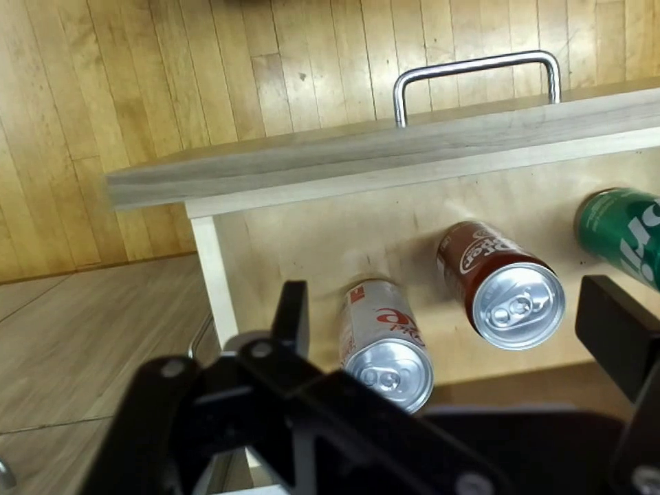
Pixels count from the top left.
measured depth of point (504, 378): 41.1 centimeters.
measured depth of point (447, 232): 37.8 centimeters.
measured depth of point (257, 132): 103.7 centimeters.
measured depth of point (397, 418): 8.7 centimeters.
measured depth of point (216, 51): 100.0 centimeters.
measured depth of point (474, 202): 37.0 centimeters.
